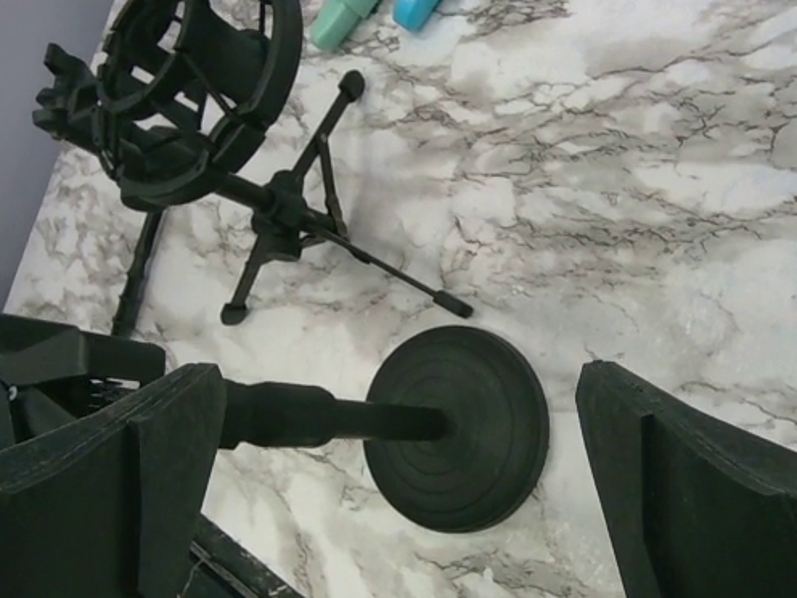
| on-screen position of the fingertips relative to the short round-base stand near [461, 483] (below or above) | Above |
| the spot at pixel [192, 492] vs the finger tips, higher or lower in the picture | Lower |
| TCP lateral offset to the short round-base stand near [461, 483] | Right: 2.5cm |
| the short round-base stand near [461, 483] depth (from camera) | 32.3cm |
